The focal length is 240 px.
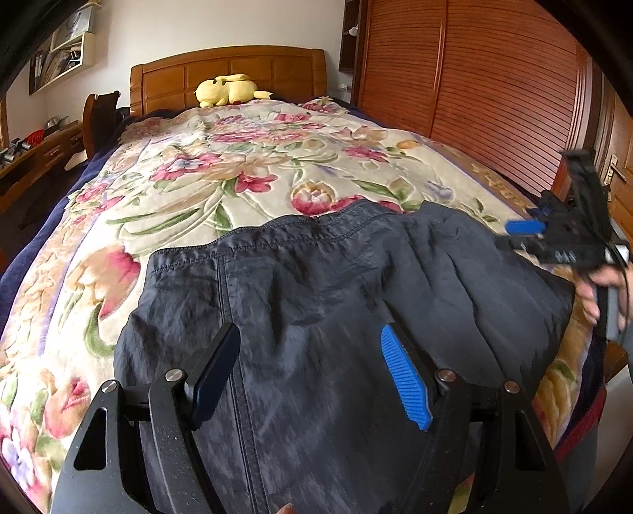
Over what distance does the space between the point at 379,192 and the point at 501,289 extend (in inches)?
12.76

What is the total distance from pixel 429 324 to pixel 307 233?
182 millimetres

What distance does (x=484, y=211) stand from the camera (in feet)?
1.526

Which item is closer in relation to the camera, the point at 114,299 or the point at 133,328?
the point at 133,328

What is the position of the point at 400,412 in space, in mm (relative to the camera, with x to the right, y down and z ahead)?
(67, 106, 144)

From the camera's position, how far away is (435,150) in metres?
0.643

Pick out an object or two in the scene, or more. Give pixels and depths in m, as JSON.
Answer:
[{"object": "floral bedspread", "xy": [222, 170], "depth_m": 0.515}, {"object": "wooden headboard", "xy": [230, 71], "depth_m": 1.195}]

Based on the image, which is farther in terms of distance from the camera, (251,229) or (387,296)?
(251,229)

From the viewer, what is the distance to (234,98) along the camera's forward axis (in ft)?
3.769

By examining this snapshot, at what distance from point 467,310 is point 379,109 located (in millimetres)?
1429

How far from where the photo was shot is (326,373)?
0.159 m

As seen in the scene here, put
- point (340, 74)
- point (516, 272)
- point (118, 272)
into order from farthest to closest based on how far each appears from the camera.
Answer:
point (340, 74) → point (118, 272) → point (516, 272)

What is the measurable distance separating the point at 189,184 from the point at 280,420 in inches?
19.36

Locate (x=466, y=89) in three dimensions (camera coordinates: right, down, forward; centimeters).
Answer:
(65.0, -72.8, 64.2)

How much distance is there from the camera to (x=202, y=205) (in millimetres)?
401

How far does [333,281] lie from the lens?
246mm

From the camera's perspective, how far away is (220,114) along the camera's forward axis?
107.6cm

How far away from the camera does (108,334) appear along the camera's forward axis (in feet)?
0.641
